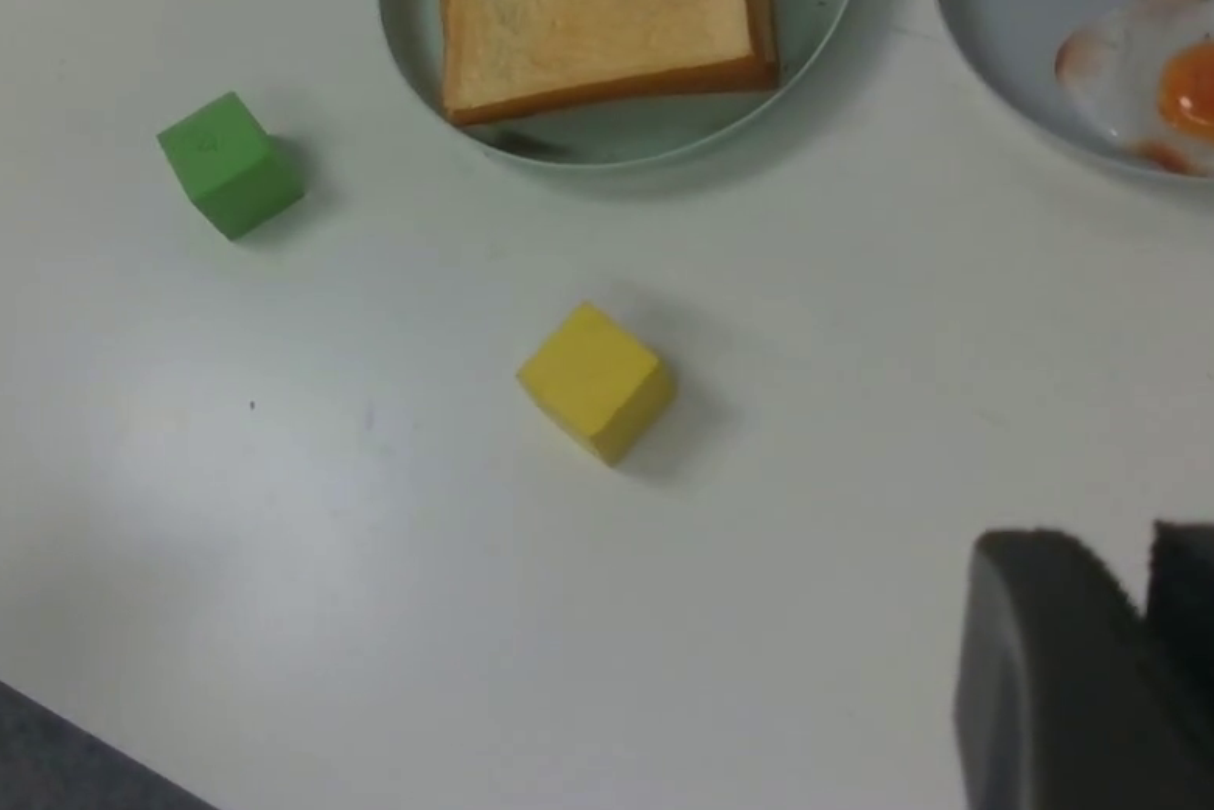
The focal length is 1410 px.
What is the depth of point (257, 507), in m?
0.504
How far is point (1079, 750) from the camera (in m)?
0.084
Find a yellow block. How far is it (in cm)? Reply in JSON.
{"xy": [599, 384], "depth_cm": 45.7}
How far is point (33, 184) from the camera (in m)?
0.580
